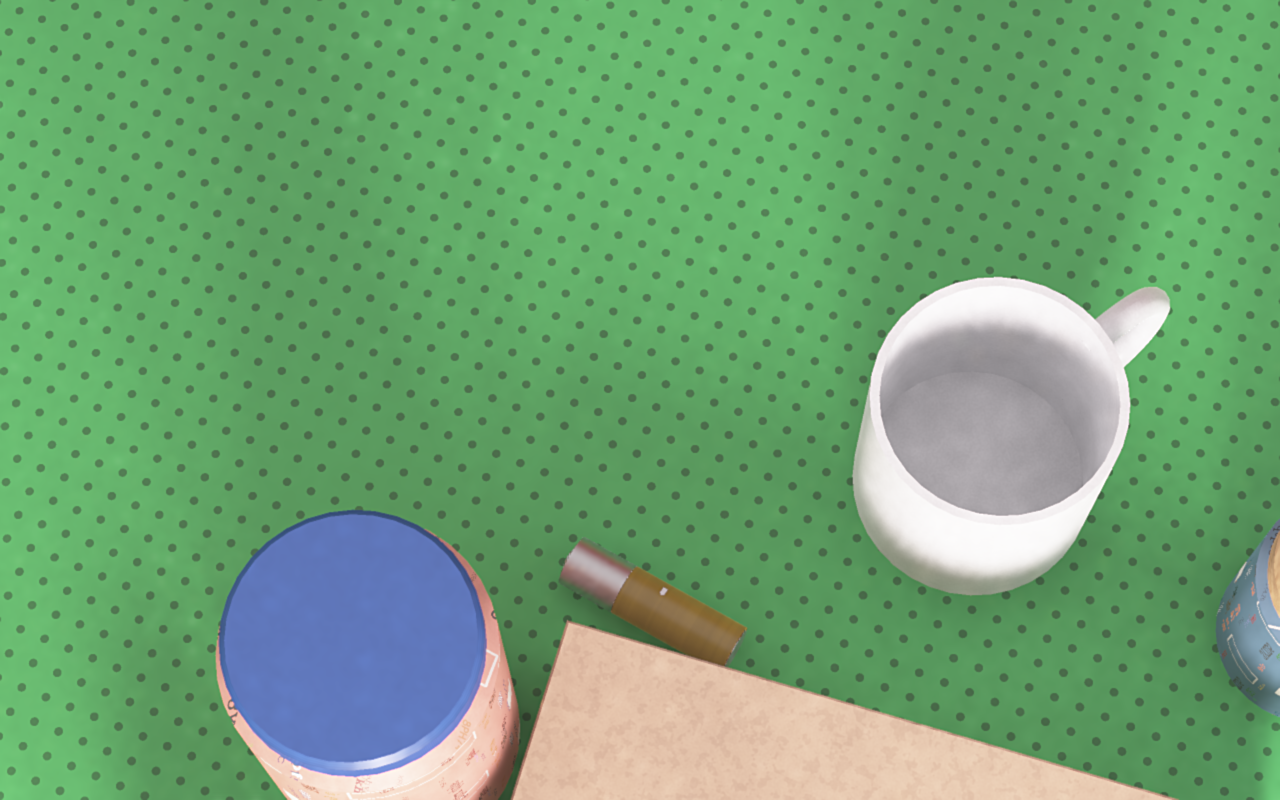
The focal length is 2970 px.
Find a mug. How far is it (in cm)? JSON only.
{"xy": [994, 429], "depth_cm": 104.4}
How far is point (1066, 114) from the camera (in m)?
1.084
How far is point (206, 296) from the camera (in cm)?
106.6
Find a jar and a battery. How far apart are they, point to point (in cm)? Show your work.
Jar: at (368, 664), depth ~ 87.2 cm
Battery: at (651, 604), depth ~ 101.2 cm
Gap in the image plane ~ 8.4 cm
Depth gap = 101.2 - 87.2 = 14.0 cm
Distance = sqrt(gap in the image plane**2 + depth gap**2) = sqrt(8.4**2 + 14.0**2) = 16.3 cm
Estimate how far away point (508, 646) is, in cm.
102.7
